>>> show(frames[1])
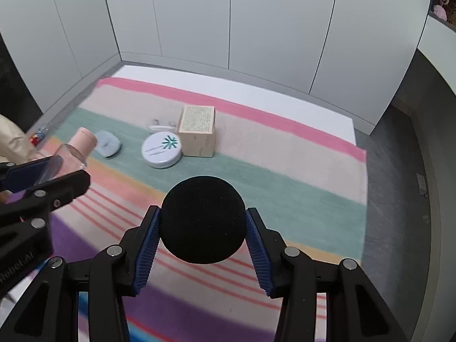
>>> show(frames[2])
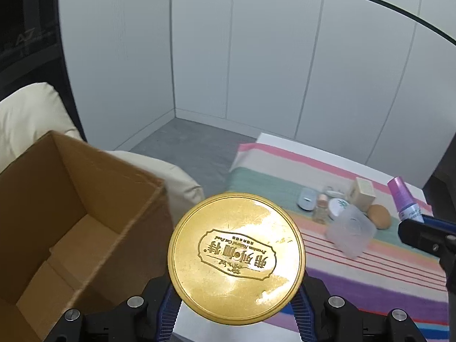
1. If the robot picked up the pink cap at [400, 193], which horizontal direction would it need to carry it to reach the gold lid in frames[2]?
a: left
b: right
a
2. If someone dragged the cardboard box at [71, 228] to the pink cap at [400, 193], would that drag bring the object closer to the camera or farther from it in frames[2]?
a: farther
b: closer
b
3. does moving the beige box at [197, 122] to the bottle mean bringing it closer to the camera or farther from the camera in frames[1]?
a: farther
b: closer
b
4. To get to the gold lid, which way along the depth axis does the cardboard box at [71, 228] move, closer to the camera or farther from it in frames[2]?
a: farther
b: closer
b
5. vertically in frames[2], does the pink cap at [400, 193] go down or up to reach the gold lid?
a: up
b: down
b
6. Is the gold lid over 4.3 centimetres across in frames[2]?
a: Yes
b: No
a
